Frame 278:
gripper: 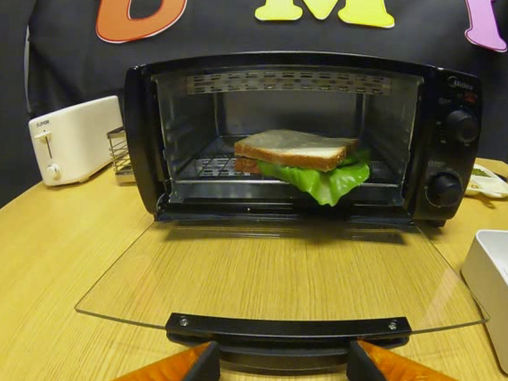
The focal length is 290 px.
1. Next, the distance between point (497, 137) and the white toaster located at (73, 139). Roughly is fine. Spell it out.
one hundred centimetres
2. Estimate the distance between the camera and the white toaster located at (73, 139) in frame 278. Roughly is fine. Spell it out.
forty-one centimetres
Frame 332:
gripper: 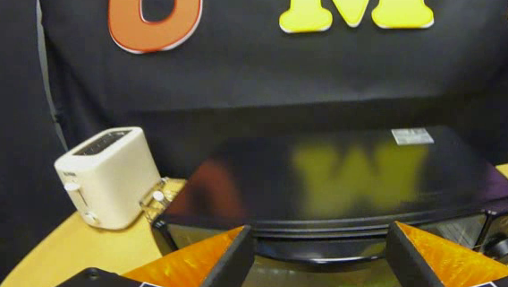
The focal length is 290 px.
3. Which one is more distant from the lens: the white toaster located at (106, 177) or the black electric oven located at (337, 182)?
the white toaster
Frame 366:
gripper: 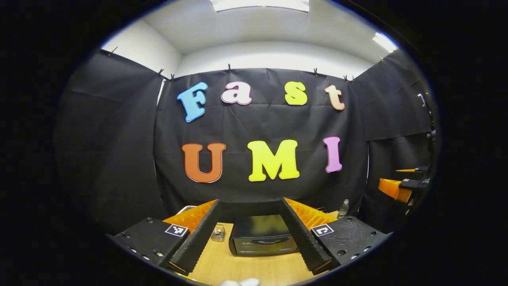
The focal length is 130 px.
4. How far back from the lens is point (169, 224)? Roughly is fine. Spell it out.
six centimetres
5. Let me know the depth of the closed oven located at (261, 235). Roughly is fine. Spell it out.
thirty-six centimetres
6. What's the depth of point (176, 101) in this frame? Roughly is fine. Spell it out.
eighty-four centimetres
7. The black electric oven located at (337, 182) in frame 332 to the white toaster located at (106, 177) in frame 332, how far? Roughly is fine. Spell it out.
thirty-eight centimetres
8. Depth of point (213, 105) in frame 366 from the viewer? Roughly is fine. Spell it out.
eighty-five centimetres
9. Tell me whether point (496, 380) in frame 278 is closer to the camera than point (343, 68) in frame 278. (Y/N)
Y
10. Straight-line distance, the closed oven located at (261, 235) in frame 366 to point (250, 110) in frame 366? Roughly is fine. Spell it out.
eighty-three centimetres
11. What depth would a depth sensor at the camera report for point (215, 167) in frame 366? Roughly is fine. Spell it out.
seventy-six centimetres
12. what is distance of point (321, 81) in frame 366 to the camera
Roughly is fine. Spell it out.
eighty-seven centimetres
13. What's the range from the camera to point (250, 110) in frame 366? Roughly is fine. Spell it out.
eighty-five centimetres
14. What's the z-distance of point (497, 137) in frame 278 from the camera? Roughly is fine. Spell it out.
fifty-seven centimetres
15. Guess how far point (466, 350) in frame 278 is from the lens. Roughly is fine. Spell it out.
twelve centimetres
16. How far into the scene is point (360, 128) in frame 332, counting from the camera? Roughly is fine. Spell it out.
fifty-six centimetres
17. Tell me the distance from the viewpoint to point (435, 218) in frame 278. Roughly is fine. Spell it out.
twenty-four centimetres
